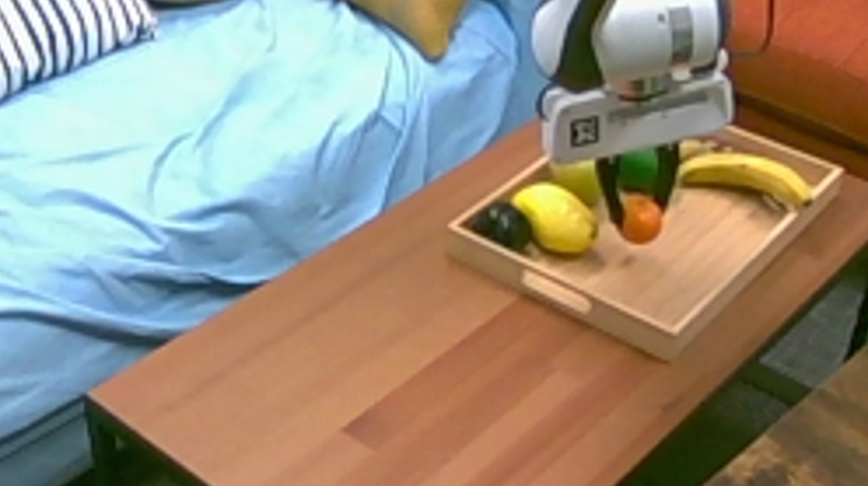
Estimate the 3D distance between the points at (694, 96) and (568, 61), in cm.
24.1
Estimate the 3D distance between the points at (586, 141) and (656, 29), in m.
0.203
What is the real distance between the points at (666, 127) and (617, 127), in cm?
5.4
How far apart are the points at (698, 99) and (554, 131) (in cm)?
15.5
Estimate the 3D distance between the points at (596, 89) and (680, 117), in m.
0.209
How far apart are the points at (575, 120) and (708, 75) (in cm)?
14.0
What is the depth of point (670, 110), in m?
1.426
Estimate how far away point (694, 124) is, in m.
1.437
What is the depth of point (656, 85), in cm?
137.5
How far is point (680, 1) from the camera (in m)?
1.245
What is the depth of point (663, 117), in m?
1.425
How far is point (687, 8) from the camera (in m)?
1.245
